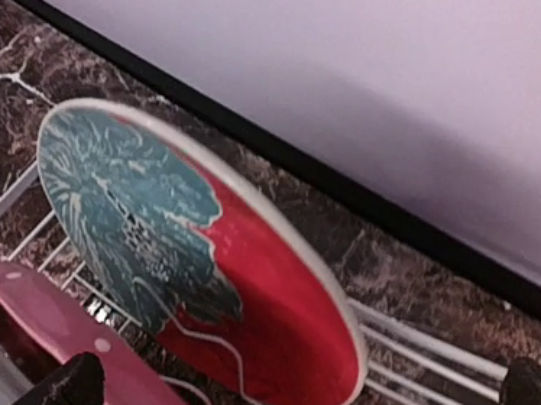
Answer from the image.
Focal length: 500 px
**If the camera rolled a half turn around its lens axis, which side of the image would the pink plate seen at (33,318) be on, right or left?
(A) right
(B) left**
(A)

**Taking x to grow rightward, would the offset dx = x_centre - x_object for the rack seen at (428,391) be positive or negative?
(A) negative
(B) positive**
(A)

